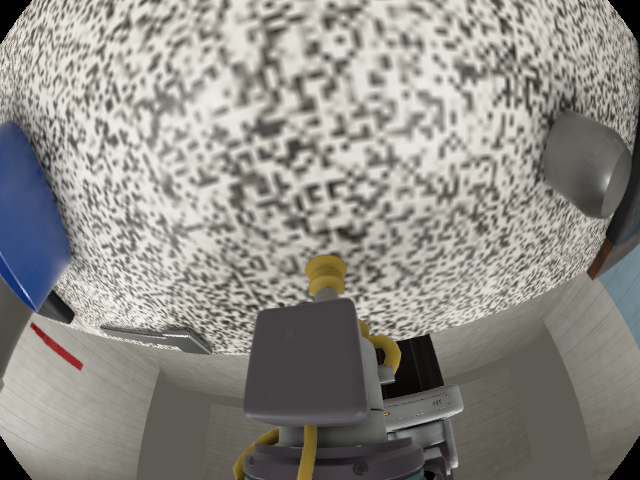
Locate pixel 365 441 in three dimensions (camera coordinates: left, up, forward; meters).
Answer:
(-0.014, -0.061, 0.049)

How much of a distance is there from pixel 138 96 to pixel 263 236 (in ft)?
0.324

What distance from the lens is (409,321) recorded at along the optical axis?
0.572 feet

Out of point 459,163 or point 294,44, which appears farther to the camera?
point 459,163

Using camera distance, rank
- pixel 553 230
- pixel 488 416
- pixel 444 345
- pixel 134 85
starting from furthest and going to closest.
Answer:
pixel 488 416
pixel 444 345
pixel 553 230
pixel 134 85

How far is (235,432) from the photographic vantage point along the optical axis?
458.5 centimetres

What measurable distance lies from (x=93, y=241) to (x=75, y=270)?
0.311 ft

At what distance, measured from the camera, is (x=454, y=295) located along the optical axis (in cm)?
15.5

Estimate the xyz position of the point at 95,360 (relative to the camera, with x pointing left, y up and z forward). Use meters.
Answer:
(3.515, -1.887, 1.893)

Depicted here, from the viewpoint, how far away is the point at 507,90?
0.209ft

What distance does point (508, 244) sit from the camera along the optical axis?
123 millimetres

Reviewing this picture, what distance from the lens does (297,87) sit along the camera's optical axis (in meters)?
0.073

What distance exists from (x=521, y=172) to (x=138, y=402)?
198.80 inches

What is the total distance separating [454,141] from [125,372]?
4.764 meters

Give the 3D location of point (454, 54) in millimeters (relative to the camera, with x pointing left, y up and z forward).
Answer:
(-56, 77, 59)

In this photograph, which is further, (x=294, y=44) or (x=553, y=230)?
(x=553, y=230)

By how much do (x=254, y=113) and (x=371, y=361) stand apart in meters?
0.107

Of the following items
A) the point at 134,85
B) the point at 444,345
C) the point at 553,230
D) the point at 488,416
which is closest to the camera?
the point at 134,85

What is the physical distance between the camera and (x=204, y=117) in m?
0.077

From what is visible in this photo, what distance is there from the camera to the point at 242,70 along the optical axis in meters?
0.067

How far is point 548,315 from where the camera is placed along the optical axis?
222.6 cm

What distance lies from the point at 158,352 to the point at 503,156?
13.509 feet

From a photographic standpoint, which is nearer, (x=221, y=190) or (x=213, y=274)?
(x=221, y=190)
